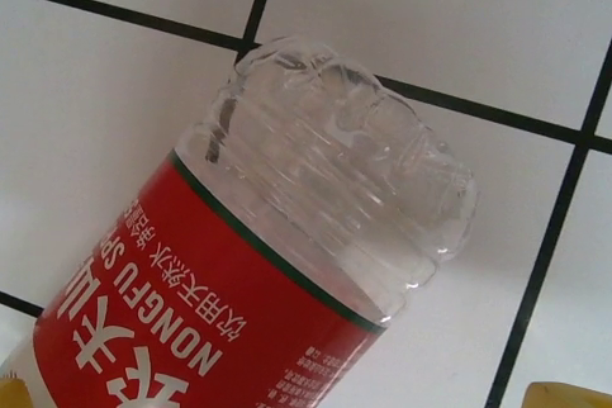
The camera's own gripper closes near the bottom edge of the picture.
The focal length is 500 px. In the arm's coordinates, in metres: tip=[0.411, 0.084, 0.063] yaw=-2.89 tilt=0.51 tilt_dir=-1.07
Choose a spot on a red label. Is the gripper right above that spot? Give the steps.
Red label: pixel (188, 347)
Spot straight below the gripper: (276, 405)
Error right in the picture ≈ -0.014 m
Error up in the picture ≈ 0.013 m
Picture right, in the arm's axes = (cos(yaw), sin(yaw)) = (cos(-2.89), sin(-2.89)) = (-0.969, -0.249)
Picture up, in the arm's axes = (-sin(yaw), cos(yaw)) = (0.249, -0.969)
Move = error right × picture right + error up × picture up = -0.014 × (-0.969, -0.249) + 0.013 × (0.249, -0.969) = (0.017, -0.009) m
New position = tip + move = (0.411, 0.084) + (0.017, -0.009) = (0.428, 0.075) m
Length of the move = √(0.017² + (-0.009)²) = 0.019 m
Lined up (within 0.02 m)? 0.019 < 0.02, so yes
